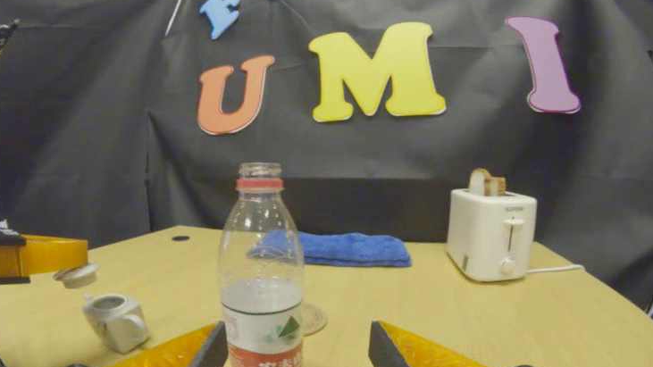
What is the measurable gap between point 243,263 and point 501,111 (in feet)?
2.25

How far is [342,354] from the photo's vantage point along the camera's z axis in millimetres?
262

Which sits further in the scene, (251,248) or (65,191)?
(65,191)

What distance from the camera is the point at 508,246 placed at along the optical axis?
0.40 metres

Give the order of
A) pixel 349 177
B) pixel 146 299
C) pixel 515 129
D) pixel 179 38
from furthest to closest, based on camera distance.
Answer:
1. pixel 179 38
2. pixel 349 177
3. pixel 515 129
4. pixel 146 299

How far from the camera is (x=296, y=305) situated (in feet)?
0.57

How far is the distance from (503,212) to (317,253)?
0.39m

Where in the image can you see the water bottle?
(261, 289)

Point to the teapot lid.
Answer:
(74, 276)

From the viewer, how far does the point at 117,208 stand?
100.6 centimetres

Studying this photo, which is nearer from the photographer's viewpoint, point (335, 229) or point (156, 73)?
point (335, 229)

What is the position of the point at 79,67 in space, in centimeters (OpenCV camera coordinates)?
(-108.8, -63.4, 82.3)

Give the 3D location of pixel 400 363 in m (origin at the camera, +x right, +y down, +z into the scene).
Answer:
(0.032, 0.083, 0.093)

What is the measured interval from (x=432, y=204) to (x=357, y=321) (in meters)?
0.44

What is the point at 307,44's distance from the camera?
82.0 centimetres

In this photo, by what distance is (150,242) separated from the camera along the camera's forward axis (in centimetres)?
70.5

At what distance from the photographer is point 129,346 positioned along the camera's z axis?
0.706 feet

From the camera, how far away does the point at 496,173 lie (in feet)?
1.99

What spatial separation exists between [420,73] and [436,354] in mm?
736
